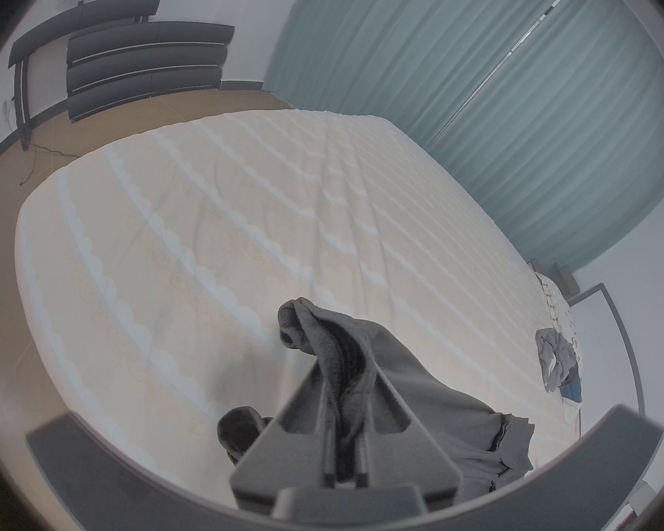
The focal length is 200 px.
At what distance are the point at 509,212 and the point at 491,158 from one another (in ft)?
1.454

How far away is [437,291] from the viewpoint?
323 mm

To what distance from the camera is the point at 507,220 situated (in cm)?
117.9

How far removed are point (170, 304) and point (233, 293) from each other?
2.23 inches

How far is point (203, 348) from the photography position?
0.139m

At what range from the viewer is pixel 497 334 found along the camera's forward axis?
35.8cm

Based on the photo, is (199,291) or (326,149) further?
(326,149)

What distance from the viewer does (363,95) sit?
1173 mm

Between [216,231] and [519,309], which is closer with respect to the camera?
[216,231]

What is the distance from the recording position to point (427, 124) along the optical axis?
1.104 meters

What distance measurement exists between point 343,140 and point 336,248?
0.379 meters

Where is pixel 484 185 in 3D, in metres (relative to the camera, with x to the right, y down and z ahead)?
(1.109, -0.577, 1.141)

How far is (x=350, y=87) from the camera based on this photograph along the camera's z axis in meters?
1.174

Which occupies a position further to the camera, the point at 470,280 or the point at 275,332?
the point at 470,280

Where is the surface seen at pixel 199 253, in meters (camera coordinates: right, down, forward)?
(-0.129, -0.010, 0.172)

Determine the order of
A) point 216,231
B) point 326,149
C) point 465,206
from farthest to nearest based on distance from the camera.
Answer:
point 465,206, point 326,149, point 216,231

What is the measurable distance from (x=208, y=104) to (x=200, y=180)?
1.455 m

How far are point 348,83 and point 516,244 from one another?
1.874 metres

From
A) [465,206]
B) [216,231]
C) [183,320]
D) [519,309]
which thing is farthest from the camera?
[465,206]

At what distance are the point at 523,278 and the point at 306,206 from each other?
3.624ft

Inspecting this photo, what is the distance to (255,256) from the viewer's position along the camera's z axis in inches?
7.88

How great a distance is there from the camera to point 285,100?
57.91 inches

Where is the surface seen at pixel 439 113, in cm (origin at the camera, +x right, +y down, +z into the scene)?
(72.5, -103.4, 101.0)
